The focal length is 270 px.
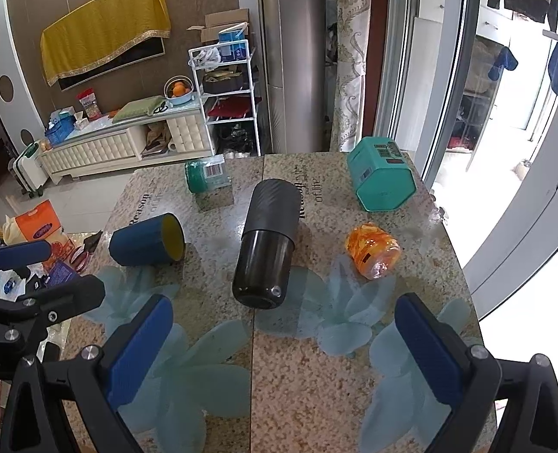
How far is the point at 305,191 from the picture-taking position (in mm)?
486

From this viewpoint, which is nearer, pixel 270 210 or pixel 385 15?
pixel 270 210

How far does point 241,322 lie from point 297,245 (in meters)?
0.147

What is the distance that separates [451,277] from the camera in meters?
0.347

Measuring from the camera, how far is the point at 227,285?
374 millimetres

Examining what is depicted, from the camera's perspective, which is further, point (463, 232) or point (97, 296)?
point (463, 232)

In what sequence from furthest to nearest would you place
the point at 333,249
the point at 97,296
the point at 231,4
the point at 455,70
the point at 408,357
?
the point at 231,4 > the point at 455,70 > the point at 333,249 > the point at 408,357 > the point at 97,296

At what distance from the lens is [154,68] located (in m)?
1.495

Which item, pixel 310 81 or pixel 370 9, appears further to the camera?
pixel 310 81

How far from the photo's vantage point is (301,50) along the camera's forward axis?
1.159 m

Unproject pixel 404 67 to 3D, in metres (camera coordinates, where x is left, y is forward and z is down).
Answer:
(-0.661, 1.102, -0.839)

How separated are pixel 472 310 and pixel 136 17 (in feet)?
6.778

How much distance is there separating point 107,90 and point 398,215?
7.212 ft

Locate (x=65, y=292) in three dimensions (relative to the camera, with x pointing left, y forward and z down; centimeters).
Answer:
(10.5, 9.7, 3.3)

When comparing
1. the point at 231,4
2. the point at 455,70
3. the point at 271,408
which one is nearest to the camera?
the point at 271,408

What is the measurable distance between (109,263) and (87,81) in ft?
6.629

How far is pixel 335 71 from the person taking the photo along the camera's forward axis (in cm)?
132.9

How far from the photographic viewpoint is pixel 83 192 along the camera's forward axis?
177.1 centimetres

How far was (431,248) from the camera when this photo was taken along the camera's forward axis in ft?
1.262

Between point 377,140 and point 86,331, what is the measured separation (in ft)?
1.921

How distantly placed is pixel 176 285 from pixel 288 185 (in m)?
0.228

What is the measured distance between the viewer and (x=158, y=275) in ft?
1.279

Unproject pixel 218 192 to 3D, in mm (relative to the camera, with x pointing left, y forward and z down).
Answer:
(118, 501, -65)
